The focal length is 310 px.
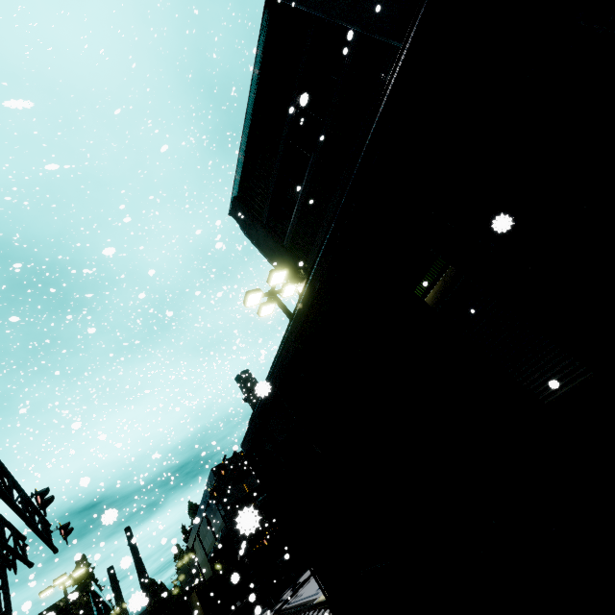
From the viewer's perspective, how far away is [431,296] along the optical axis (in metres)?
8.45

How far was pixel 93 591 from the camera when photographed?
92.9 ft

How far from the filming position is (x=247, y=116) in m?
12.3

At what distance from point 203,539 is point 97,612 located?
11623 mm

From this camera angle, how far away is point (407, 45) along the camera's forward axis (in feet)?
8.07

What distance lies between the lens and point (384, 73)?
8.00 meters

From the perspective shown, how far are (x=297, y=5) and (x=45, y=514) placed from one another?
18.1 metres

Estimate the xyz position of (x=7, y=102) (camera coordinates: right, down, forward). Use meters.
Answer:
(-1.52, -1.04, 1.55)

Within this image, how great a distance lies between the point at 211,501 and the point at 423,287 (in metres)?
33.2

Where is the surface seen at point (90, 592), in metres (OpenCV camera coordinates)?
(-19.69, 25.89, 27.94)

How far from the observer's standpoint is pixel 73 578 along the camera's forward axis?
43938mm

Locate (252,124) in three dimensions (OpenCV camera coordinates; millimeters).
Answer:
(-2246, -7441, 12500)

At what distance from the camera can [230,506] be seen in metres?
24.8

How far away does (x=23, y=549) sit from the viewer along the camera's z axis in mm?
12023

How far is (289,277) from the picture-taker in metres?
12.6

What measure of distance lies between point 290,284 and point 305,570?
25.4 m
